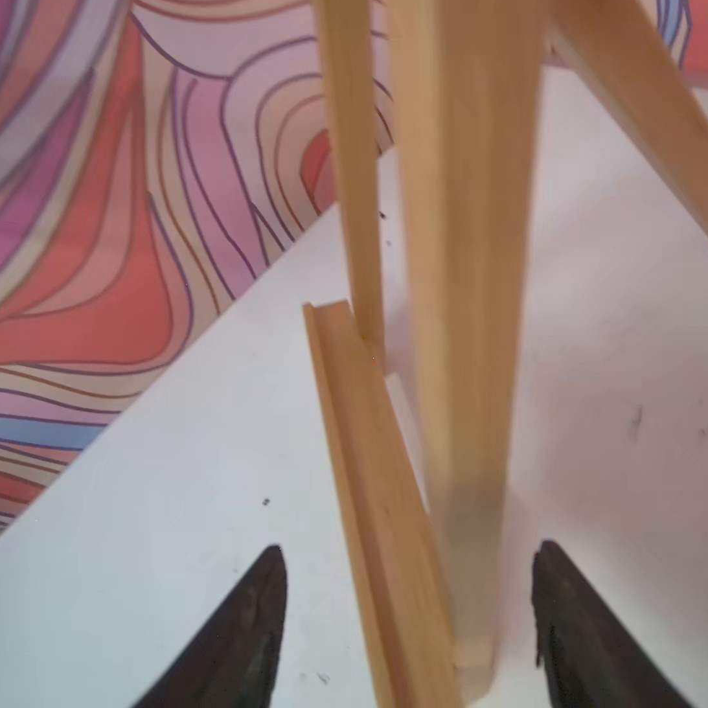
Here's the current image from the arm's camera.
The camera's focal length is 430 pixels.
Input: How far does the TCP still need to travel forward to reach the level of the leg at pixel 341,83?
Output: Still 10.2 cm.
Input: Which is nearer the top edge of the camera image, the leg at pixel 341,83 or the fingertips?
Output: The leg at pixel 341,83 is closer to the top edge than the fingertips.
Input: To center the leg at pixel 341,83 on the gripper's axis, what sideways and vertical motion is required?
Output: It's 2.6 cm to the left and 8.9 cm up.
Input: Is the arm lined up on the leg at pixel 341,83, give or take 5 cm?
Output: No
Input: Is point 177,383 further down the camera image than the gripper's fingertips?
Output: No.
